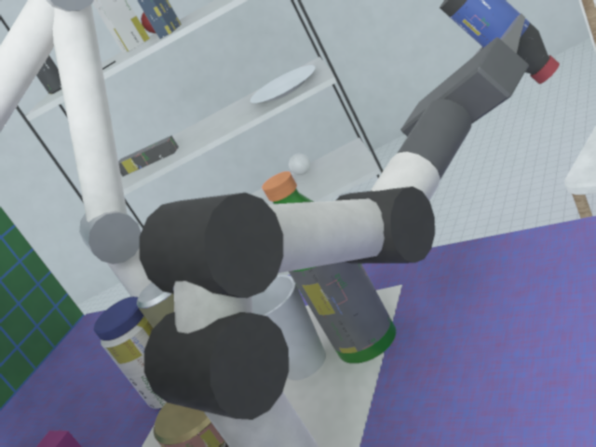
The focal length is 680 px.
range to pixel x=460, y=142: 0.65 m.
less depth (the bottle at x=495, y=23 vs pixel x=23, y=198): The bottle at x=495, y=23.
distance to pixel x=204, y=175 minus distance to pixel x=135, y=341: 2.84 m.
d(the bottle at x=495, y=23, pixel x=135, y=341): 0.51 m.
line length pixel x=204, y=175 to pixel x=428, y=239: 3.06 m.
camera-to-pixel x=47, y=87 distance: 1.86 m.
